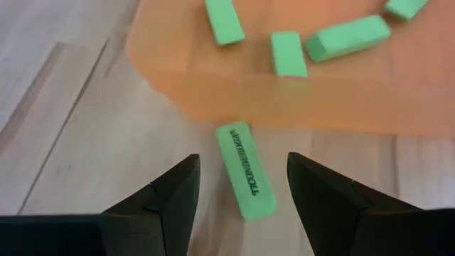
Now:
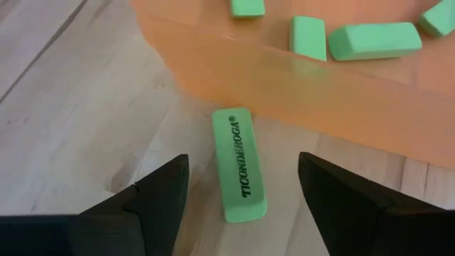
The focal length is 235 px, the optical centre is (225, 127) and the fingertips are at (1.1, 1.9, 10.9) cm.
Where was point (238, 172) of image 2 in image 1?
[245, 175]
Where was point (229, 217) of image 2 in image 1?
[245, 216]
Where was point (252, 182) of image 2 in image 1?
[258, 182]
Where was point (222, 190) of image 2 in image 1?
[235, 192]
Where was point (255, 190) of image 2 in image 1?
[262, 188]
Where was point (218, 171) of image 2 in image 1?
[229, 177]
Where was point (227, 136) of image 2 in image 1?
[230, 147]
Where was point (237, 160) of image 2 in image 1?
[242, 165]
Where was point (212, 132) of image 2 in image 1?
[218, 146]
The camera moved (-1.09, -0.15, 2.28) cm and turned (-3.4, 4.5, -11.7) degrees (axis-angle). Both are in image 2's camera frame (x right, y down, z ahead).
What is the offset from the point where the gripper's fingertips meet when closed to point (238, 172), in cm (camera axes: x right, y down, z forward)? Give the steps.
Match in image 1: (245, 175)
Lens distortion: small
Corrected for the turn = (245, 175) rotated by (3.4, -4.5, 11.7) degrees = (218, 162)
Disparity in x = 218 - 238 = -20 px
Pixels from centre = 218 - 225 = -7 px
Depth = (focal length * move right - pixels from centre * move ahead) / disparity = (235 * (-1.09) - (-7) * 2.28) / (-20) = (-256.15 - (-15.96)) / (-20) = -240.19 / (-20) = 12.0 cm
Right of the camera = (x - centre x) * depth / focal length = (238 - 225) * 12.0 / 235 = 0.7 cm
Down from the camera = (y - centre y) * depth / focal length = (172 - 127) * 12.0 / 235 = 2.3 cm
From the fingertips = (right, down, depth) - fingertips = (0.7, 2.3, 12.0) - (1.1, 1.9, 10.9) = (-0.4, 0.4, 1.1) cm
Between the fingers? maybe
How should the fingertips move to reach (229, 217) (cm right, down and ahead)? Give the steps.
Match in image 1: (245, 216)
Lens distortion: small
Corrected for the turn = (245, 216) rotated by (3.4, -4.5, 11.7) degrees = (210, 201)
Disparity in x = 210 - 229 = -19 px
Pixels from centre = 210 - 225 = -15 px
Depth = (focal length * move right - pixels from centre * move ahead) / disparity = (235 * (-1.09) - (-15) * 2.28) / (-19) = (-256.15 - (-34.2)) / (-19) = -221.95 / (-19) = 11.7 cm
Right of the camera = (x - centre x) * depth / focal length = (229 - 225) * 11.7 / 235 = 0.2 cm
Down from the camera = (y - centre y) * depth / focal length = (217 - 127) * 11.7 / 235 = 4.5 cm
From the fingertips = (right, down, depth) - fingertips = (0.2, 4.5, 11.7) - (1.1, 1.9, 10.9) = (-0.9, 2.6, 0.8) cm
Between the fingers? no
